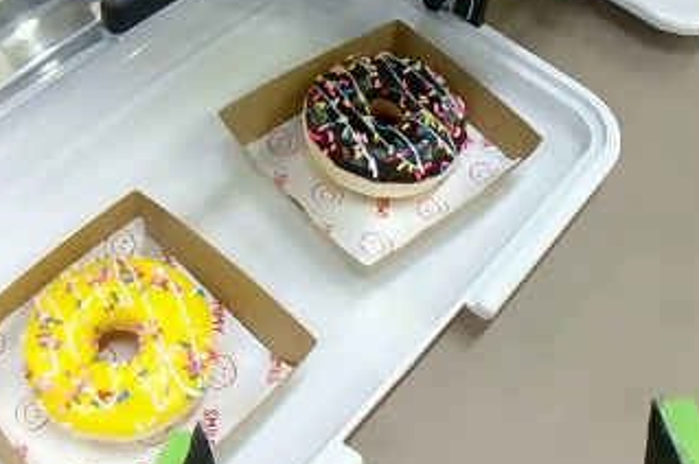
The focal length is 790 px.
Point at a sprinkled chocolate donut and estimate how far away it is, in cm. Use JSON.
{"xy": [382, 117], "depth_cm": 44.9}
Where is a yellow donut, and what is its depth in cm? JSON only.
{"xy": [99, 397], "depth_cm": 33.0}
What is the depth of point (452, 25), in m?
0.524
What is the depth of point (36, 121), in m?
0.451
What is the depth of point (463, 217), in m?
0.449
